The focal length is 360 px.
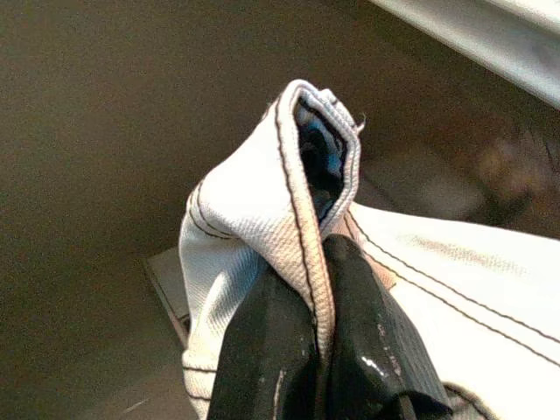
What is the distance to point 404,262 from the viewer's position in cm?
10.5

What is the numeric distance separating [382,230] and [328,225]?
3.8 cm

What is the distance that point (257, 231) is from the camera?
0.219ft

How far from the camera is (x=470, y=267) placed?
0.330ft

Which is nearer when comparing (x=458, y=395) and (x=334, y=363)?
(x=334, y=363)

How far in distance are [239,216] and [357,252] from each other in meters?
0.027

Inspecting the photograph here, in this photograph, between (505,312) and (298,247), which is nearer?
(298,247)

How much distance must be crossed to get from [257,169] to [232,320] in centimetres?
3.0

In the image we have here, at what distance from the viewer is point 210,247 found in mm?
96

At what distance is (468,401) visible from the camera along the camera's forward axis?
82mm

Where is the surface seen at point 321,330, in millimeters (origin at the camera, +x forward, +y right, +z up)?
(64, 7, -21)

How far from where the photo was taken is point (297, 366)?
5.8cm

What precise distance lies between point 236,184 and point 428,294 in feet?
0.210

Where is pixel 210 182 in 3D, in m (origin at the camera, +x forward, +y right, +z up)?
(0.081, -0.017, 0.006)

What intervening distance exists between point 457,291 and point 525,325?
0.057 ft

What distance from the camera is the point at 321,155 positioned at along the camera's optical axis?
8.0 centimetres

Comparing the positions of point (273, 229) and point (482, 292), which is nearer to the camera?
point (273, 229)

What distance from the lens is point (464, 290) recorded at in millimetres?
99

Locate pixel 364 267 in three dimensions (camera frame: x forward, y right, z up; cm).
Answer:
(7.2, 1.7, -1.1)

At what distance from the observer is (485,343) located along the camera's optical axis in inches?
3.51
